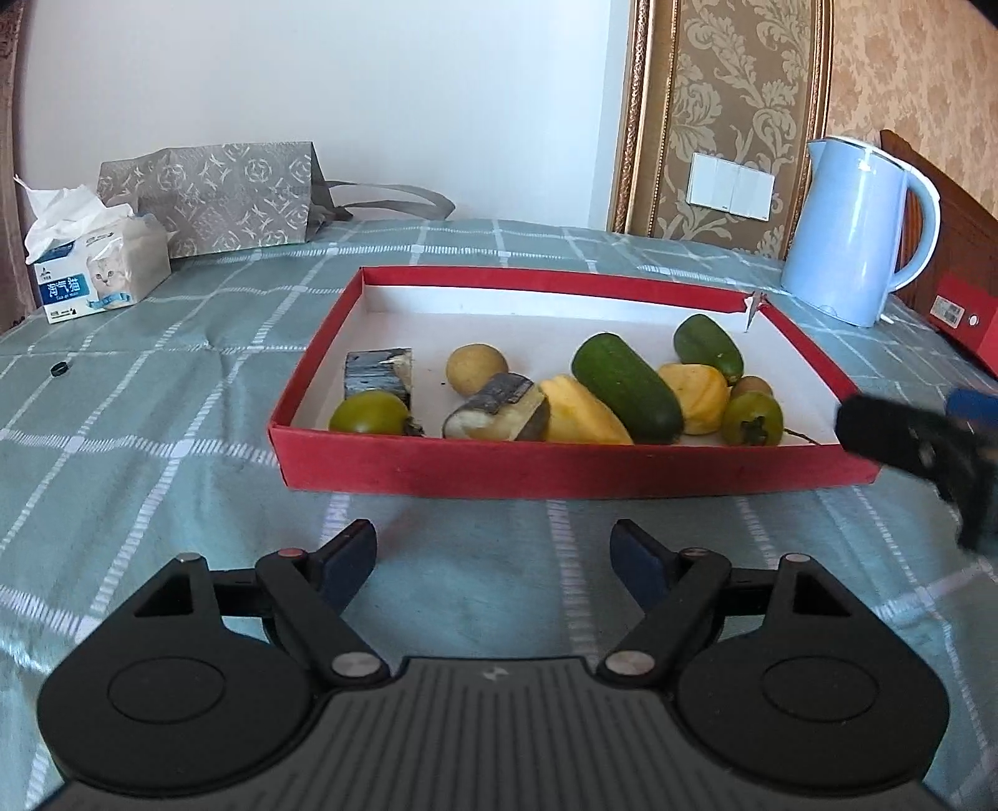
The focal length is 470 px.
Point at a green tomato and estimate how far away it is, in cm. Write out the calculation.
Pixel: (365, 412)
Endpoints: (335, 409), (409, 413)
Size in the image = √((409 - 335)² + (413 - 409)²) = 74 px
True size ≈ 3.0 cm
Distance = focal length × true size / size in the image = 470 × 3.0 / 74 = 19.1 cm
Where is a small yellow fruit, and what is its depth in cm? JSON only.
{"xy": [698, 387], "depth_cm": 22.8}
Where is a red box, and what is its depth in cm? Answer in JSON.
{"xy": [549, 302], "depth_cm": 32.9}
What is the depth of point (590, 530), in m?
0.18
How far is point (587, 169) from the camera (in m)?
0.71
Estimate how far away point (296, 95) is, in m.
0.58
